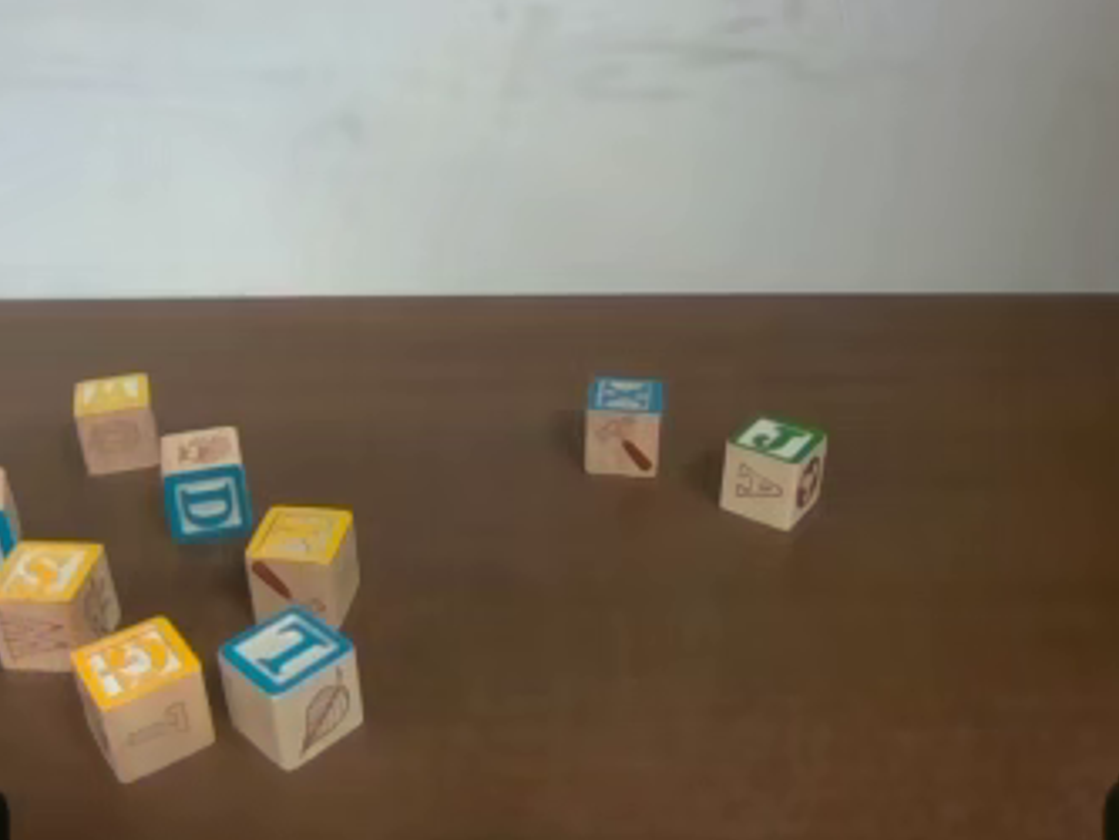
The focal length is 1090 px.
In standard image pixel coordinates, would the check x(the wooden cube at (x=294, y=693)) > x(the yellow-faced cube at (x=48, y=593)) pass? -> yes
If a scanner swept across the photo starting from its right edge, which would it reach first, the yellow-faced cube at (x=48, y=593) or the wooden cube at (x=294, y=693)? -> the wooden cube
